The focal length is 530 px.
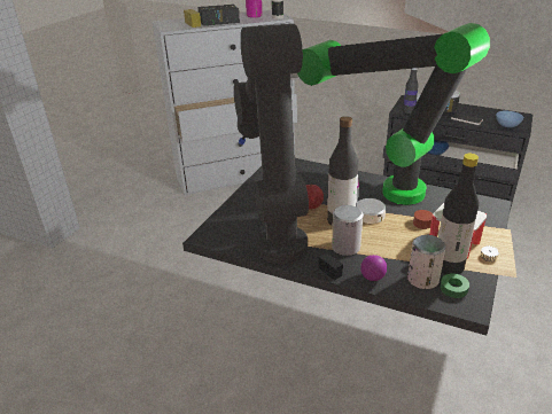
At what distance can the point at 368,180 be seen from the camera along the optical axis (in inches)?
63.90

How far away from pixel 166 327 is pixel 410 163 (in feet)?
3.724

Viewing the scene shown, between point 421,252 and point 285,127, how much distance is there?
0.408 metres

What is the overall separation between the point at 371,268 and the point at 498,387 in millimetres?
882

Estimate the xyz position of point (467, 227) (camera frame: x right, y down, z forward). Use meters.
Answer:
(0.434, 0.046, 1.161)

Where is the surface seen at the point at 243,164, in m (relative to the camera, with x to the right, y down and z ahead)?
(-0.168, -0.226, 2.831)

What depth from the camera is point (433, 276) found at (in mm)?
1174

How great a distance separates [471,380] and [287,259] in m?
0.917

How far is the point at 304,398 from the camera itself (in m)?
1.715

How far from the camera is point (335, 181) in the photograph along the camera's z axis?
1344 millimetres

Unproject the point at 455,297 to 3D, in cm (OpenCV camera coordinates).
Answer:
(40.9, 20.7, 117.0)

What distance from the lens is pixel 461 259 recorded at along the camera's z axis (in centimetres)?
121.3

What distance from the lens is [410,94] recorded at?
2.526 m

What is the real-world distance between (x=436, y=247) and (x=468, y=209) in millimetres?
109

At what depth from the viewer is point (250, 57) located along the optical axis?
106.2 centimetres

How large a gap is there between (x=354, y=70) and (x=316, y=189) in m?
0.335

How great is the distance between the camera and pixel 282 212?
122.4 cm

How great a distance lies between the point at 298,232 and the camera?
1345 millimetres
